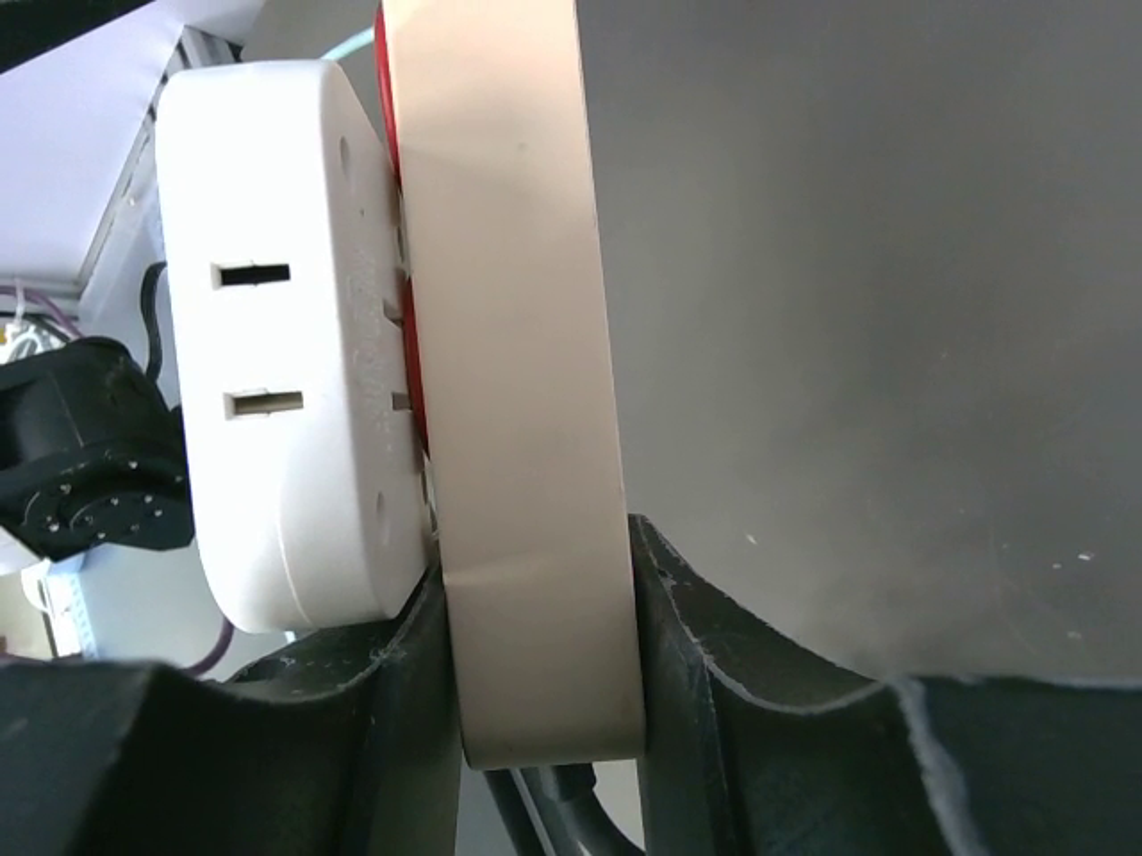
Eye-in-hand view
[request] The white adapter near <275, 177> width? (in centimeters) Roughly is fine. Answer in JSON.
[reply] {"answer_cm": 3}
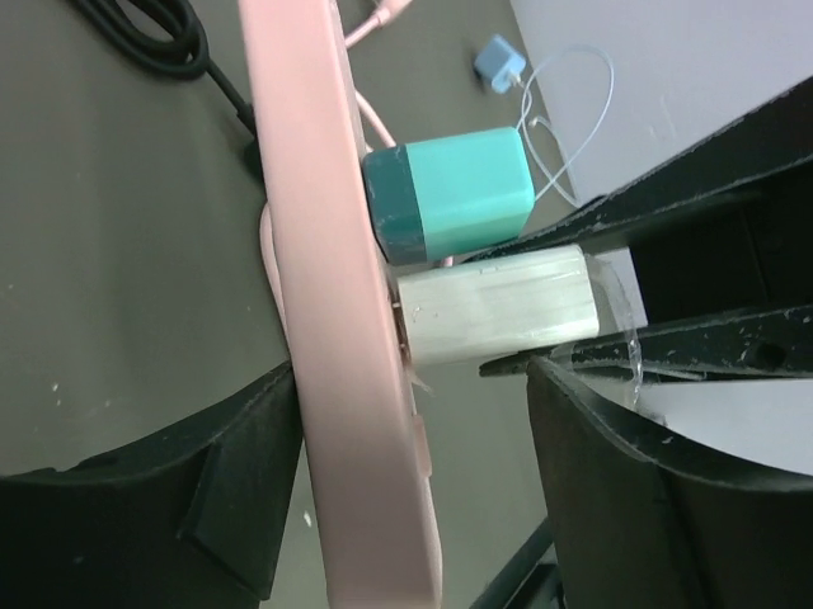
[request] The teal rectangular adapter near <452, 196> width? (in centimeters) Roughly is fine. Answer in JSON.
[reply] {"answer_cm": 4}
